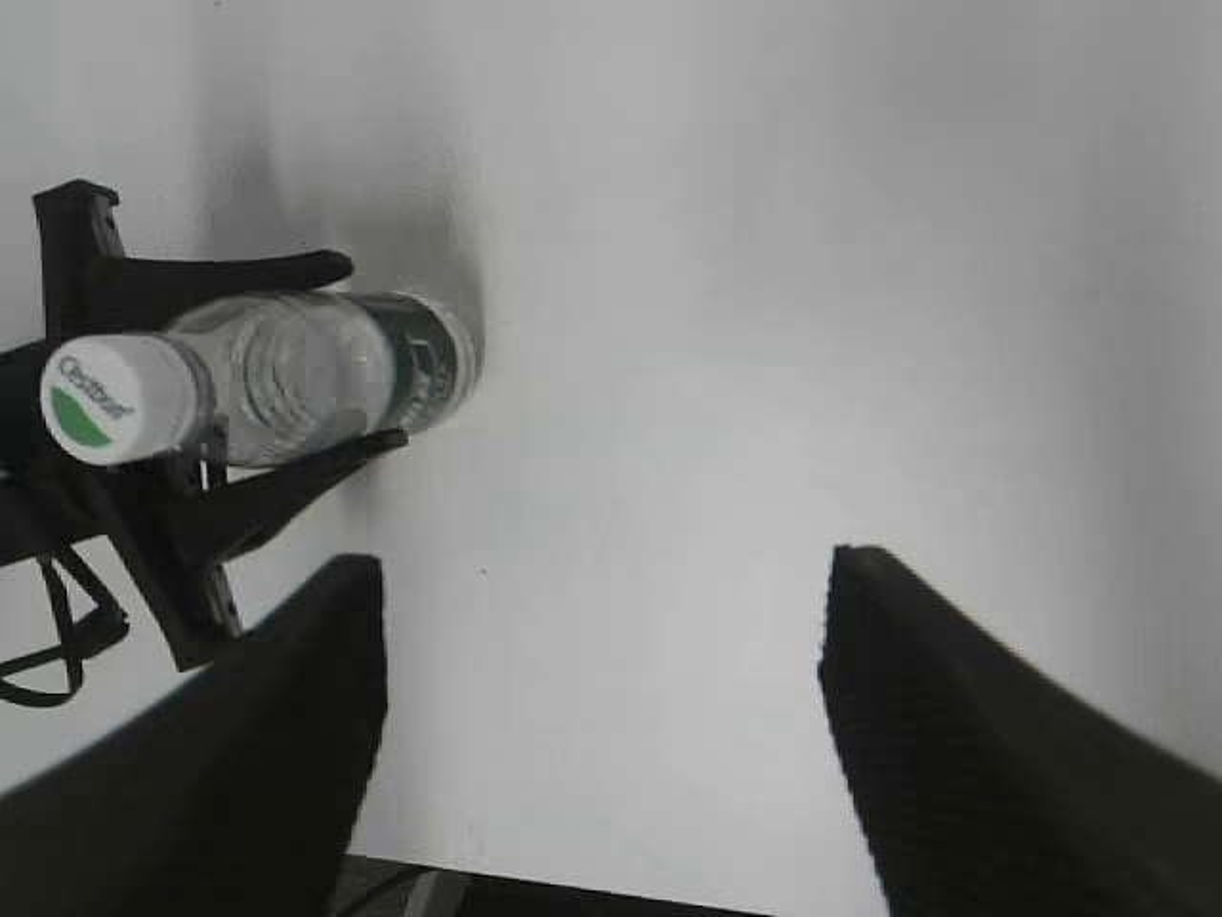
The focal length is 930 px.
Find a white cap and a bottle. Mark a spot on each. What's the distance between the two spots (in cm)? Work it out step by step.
White cap: at (121, 392), depth ≈ 22.4 cm
Bottle: at (260, 381), depth ≈ 26.8 cm
Difference in the image plane ≈ 1.7 cm
Depth difference = 26.8 − 22.4 = 4.4 cm
Straight-line distance = √(difference in the image plane² + depth difference²) = √(1.7² + 4.4²) = 4.7 cm
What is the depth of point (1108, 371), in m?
0.33
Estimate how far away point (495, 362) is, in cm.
38.5
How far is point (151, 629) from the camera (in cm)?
44.4
